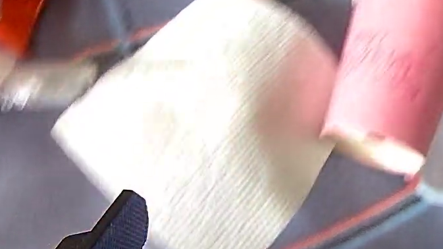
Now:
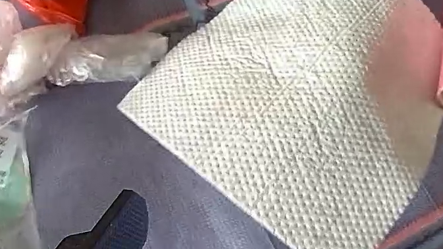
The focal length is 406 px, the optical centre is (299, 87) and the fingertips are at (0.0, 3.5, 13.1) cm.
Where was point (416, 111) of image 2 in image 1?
[301, 148]
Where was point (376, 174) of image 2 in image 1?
[256, 202]
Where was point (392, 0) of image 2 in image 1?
[292, 45]
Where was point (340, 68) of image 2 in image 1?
[234, 107]
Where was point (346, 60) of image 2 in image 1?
[240, 100]
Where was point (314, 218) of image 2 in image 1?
[200, 236]
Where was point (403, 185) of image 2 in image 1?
[279, 213]
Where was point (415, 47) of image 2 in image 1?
[308, 90]
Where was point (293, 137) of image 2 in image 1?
[188, 164]
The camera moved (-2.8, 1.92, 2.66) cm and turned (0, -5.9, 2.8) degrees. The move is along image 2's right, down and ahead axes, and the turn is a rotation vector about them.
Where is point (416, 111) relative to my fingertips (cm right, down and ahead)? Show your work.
Same point in image 1: (301, 148)
Lens distortion: small
With the camera's turn undone = (301, 148) rotated by (0, 5.9, -2.8) degrees = (346, 147)
Parallax in x = 346 − 416 = -70 px
Pixels from centre = 346 − 299 = 47 px
Depth = (focal length × move right − pixels from centre × move ahead) / parallax = (406 × (-2.8) − 47 × 2.66) / (-70) = (-1136.8 − 125.02) / (-70) = -1261.82 / (-70) = 18.0 cm
Right of the camera ≈ 5.4 cm
Down from the camera ≈ 1.1 cm
From the fingertips = (right, down, depth) − fingertips = (5.4, 1.1, 18.0) − (0.0, 3.5, 13.1) = (5.4, -2.4, 4.9) cm
Between the fingers? no
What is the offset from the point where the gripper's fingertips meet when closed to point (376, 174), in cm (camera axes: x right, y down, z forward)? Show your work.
Same point in image 1: (256, 202)
Lens distortion: small
With the camera's turn undone = (256, 202) rotated by (0, 5.9, -2.8) degrees = (304, 202)
Parallax in x = 304 − 376 = -72 px
Pixels from centre = 304 − 299 = 5 px
Depth = (focal length × move right − pixels from centre × move ahead) / parallax = (406 × (-2.8) − 5 × 2.66) / (-72) = (-1136.8 − 13.3) / (-72) = -1150.1 / (-72) = 16.0 cm
Right of the camera = (x − centre x) × depth / focal length = (376 − 299) × 16.0 / 406 = 3.0 cm
Down from the camera = (y − centre y) × depth / focal length = (174 − 87) × 16.0 / 406 = 3.4 cm
From the fingertips = (right, down, depth) − fingertips = (3.0, 3.4, 16.0) − (0.0, 3.5, 13.1) = (3.0, -0.1, 2.9) cm
Between the fingers? no
